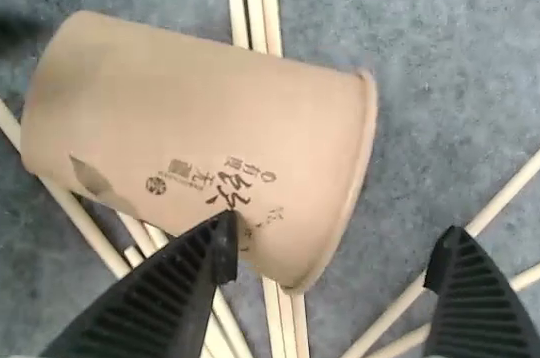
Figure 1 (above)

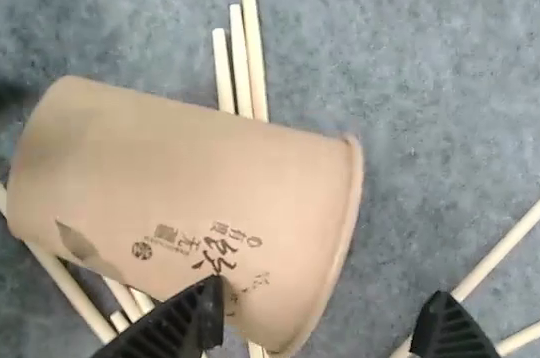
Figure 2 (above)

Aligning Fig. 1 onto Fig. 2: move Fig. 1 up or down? down
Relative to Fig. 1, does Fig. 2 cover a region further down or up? up
